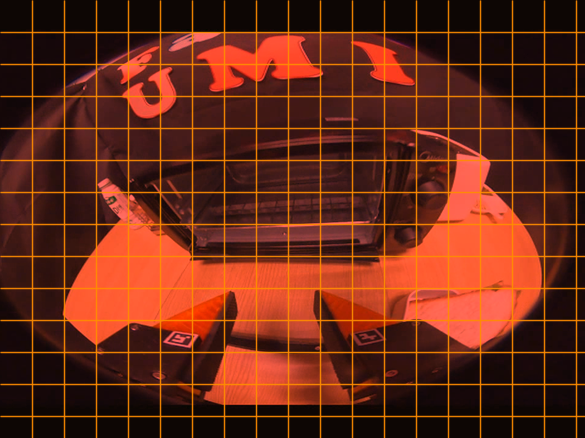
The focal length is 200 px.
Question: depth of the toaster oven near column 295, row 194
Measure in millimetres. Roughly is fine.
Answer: 349 mm

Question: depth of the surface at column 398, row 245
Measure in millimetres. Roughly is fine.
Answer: 219 mm

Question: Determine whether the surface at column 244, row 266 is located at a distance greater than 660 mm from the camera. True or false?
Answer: false

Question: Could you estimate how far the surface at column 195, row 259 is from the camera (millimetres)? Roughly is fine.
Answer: 283 mm

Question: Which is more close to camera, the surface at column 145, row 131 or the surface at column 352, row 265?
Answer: the surface at column 352, row 265

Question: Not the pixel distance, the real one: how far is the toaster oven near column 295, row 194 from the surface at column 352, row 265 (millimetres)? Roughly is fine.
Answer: 169 mm

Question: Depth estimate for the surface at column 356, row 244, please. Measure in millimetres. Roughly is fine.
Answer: 246 mm

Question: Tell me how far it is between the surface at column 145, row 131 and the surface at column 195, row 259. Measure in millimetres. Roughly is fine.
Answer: 737 mm

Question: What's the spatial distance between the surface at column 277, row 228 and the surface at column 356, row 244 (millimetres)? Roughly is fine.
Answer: 110 mm

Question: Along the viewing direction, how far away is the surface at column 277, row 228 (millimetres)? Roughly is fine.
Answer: 276 mm

